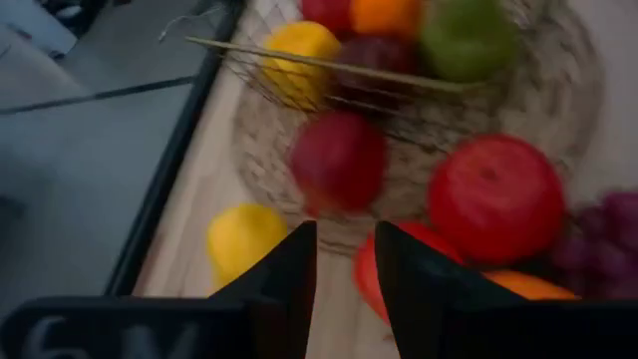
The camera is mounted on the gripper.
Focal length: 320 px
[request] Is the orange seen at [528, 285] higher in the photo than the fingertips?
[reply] No.
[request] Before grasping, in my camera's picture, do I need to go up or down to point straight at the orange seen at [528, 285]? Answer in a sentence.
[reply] In the wrist camera image, pointing straight at the orange seen at [528, 285] requires the gripper to move down.
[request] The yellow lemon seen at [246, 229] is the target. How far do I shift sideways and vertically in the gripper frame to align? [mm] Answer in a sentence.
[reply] To line the gripper up with the yellow lemon seen at [246, 229] in its own frame, it should move 68 mm left and 64 mm down.
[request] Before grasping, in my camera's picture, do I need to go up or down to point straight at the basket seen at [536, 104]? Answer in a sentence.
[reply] In the wrist camera image, pointing straight at the basket seen at [536, 104] requires the gripper to move up.
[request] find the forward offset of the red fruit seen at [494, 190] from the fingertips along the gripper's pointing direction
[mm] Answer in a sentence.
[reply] Measured along the approach axis, the fingertips are short of the red fruit seen at [494, 190] by 71 mm.
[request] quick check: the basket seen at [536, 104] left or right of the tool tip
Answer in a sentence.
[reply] The basket seen at [536, 104] lies to the gripper's right.
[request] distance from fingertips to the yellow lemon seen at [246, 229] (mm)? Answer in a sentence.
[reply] The Euclidean distance from the gripper fingertips to the yellow lemon seen at [246, 229] is 157 mm.
